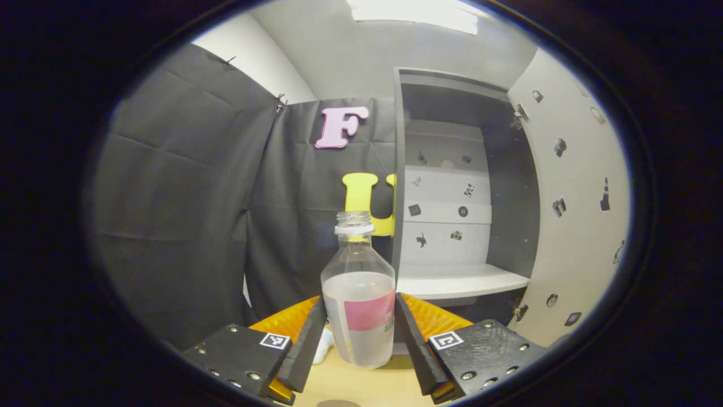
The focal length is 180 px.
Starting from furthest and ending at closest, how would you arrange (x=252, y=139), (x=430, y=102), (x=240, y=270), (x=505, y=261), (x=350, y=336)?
(x=252, y=139), (x=240, y=270), (x=430, y=102), (x=505, y=261), (x=350, y=336)

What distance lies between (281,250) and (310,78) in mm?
2901

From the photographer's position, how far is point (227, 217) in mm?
748

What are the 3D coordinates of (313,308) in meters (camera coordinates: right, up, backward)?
(-0.035, -0.087, -0.112)

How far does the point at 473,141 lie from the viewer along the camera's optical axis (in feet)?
2.120

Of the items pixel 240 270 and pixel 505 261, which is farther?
pixel 240 270

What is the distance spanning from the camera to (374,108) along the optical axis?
105.3 cm

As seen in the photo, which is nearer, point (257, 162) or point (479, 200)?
point (479, 200)

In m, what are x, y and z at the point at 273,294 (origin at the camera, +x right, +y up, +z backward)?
(-0.483, -0.557, -0.804)

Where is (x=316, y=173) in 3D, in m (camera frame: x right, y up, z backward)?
(-0.233, 0.197, -0.929)

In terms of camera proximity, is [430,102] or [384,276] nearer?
[384,276]

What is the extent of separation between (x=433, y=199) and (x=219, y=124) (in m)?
1.150

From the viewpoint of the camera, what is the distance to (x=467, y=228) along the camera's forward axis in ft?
1.947

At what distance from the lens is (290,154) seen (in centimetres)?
98.6

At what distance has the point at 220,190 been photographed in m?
0.710

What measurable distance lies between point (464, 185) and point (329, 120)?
3.025 ft

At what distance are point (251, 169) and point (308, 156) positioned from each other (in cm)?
36.7

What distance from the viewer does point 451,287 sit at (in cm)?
35.4

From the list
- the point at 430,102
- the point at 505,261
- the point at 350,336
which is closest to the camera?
the point at 350,336

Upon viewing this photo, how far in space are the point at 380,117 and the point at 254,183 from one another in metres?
0.907

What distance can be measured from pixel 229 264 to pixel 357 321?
0.933 meters

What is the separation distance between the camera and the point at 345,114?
1.054m

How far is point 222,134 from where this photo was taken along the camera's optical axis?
2.294ft
